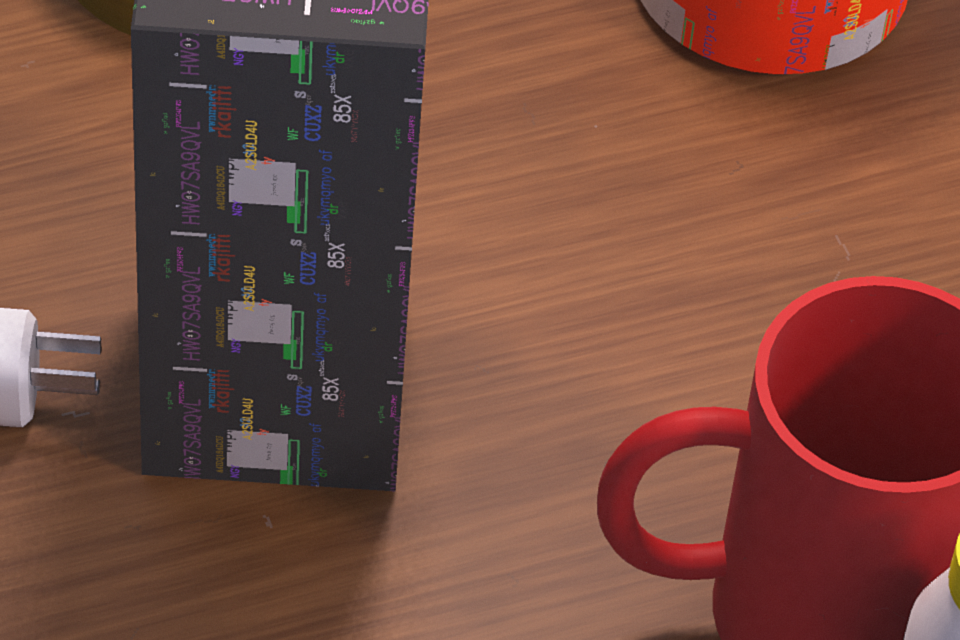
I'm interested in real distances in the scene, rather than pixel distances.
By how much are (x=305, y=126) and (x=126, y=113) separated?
8.40 inches

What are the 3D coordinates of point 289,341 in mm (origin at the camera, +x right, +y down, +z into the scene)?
(-51, 6, 1008)

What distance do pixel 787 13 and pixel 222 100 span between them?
260 millimetres

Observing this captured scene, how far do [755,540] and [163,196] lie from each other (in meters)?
0.179

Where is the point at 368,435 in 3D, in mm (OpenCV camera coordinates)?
(-31, 32, 1040)

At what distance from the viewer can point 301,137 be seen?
94.2cm

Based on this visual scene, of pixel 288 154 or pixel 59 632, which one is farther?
pixel 59 632

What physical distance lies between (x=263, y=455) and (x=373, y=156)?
0.439 feet

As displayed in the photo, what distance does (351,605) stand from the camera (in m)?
1.038

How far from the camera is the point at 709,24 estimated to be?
1150 mm

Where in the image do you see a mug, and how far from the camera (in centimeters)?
[802,511], 96.2 centimeters

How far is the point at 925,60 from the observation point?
1.174 m

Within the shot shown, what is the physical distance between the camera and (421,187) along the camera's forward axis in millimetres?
1131

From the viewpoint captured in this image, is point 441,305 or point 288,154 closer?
point 288,154

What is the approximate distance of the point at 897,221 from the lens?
44.61 inches

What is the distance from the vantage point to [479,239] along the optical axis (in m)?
1.120

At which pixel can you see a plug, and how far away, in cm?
(27,370), 104.5 cm

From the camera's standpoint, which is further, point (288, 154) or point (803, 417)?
point (803, 417)

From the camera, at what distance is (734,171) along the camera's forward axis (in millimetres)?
1142
